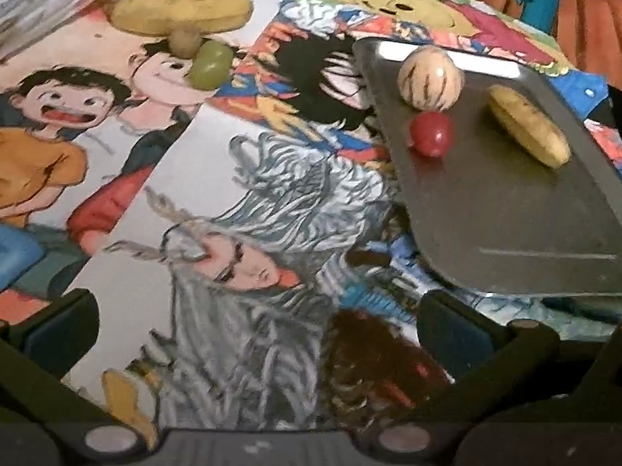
(1) Am I right that the striped tan fruit at (430, 81) is wider than 0.063 m?
Solution: No.
(2) What depth would a depth sensor at the camera report for the striped tan fruit at (430, 81)?
Solution: Approximately 0.348 m.
(3) Judging from the image, how far is the striped tan fruit at (430, 81) from the dark metal tray at (502, 224)?
Solution: Approximately 0.124 m.
